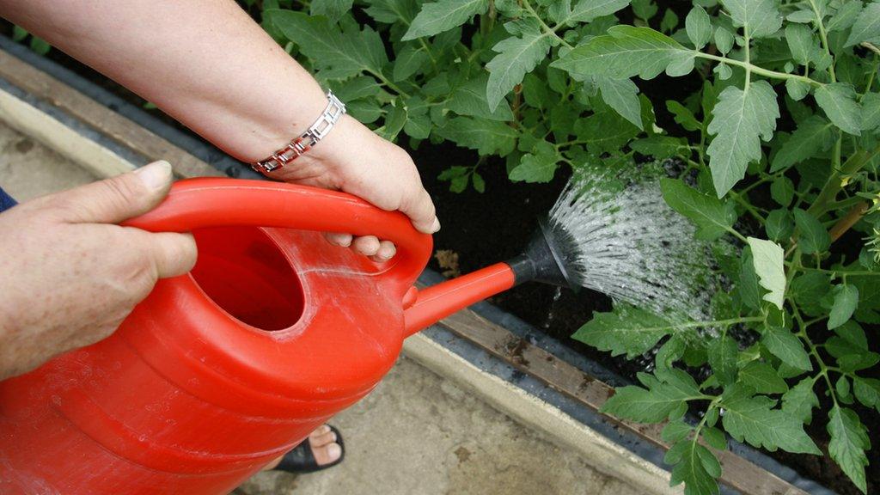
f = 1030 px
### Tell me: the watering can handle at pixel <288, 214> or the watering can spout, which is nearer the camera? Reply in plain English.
The watering can handle sits closer.

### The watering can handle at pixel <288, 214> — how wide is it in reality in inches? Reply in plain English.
Something like 1.1 inches.

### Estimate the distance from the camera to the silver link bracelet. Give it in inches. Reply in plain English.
The silver link bracelet sits about 29.5 inches away.

